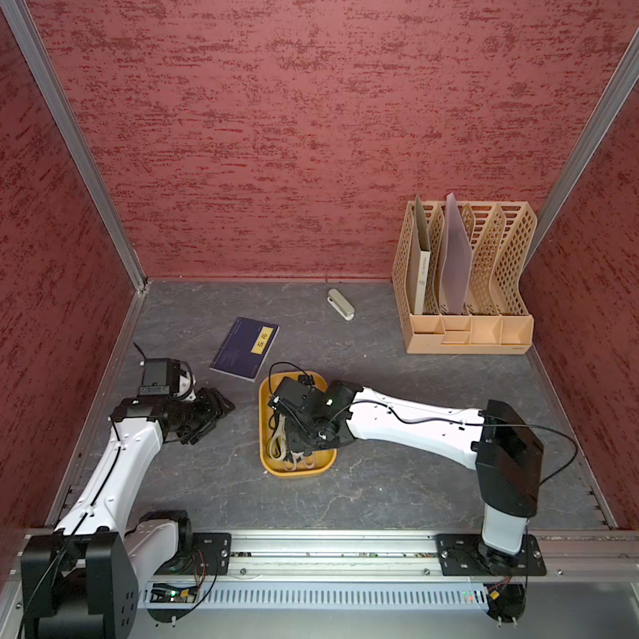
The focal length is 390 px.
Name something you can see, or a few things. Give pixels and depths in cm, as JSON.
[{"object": "grey folder in organizer", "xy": [457, 270], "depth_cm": 104.7}, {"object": "beige plastic file organizer", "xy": [456, 271], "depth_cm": 104.8}, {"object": "beige stapler", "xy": [335, 298], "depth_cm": 115.0}, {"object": "white book in organizer", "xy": [421, 249], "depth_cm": 88.4}, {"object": "dark blue book", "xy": [241, 355], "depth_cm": 104.3}]
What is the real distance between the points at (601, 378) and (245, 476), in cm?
84.4
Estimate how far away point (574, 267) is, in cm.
98.6
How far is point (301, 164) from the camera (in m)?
0.96
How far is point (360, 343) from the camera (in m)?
1.09
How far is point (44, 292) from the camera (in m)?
0.82
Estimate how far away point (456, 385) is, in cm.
100.7
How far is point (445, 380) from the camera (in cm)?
101.3
